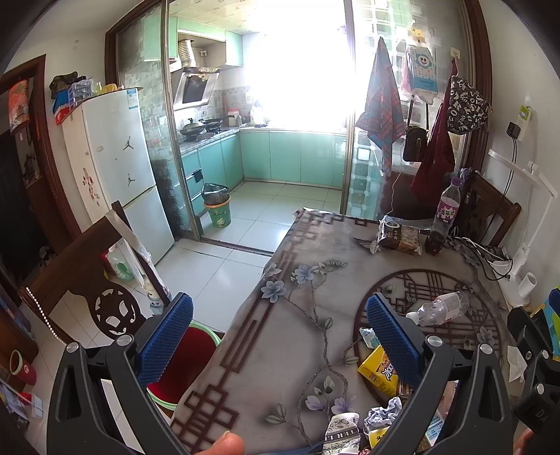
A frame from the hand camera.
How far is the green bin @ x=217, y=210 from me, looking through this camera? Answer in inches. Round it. 77
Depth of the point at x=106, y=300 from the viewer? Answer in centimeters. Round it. 45
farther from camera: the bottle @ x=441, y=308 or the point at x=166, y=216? point at x=166, y=216
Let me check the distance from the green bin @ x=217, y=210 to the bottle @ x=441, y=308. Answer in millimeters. 1890
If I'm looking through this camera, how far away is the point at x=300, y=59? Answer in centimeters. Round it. 218
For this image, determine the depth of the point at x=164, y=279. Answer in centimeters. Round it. 151
